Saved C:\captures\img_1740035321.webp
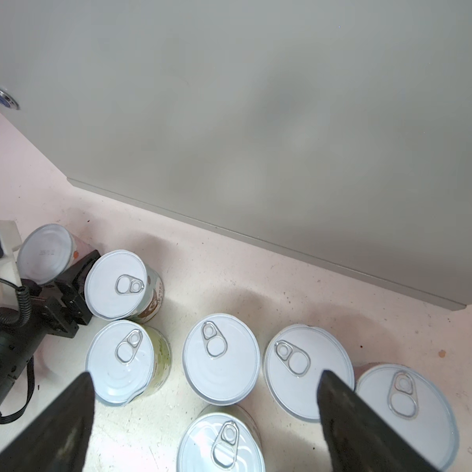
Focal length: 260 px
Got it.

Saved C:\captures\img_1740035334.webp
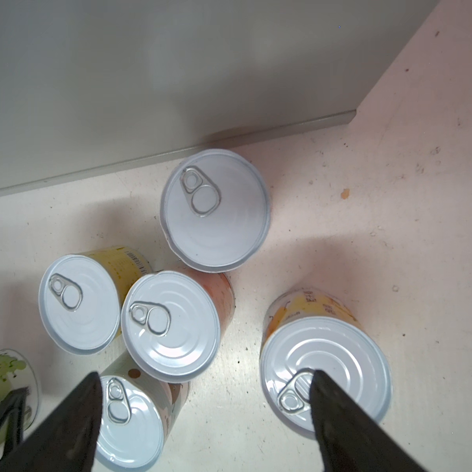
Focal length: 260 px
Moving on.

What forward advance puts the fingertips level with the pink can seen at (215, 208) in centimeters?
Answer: 9.9 cm
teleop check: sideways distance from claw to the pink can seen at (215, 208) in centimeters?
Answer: 1.1 cm to the right
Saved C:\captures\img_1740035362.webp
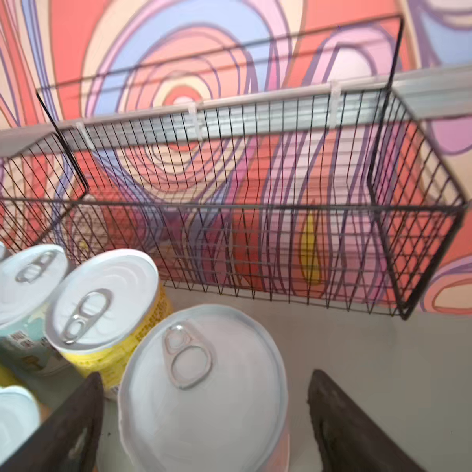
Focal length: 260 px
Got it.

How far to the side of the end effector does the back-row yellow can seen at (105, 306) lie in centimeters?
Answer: 5.7 cm to the left
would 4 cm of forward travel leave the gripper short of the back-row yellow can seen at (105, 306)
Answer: yes
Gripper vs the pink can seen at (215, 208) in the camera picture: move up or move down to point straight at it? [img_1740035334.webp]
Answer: up
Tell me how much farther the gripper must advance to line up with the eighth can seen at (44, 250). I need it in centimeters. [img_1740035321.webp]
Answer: 22.2 cm
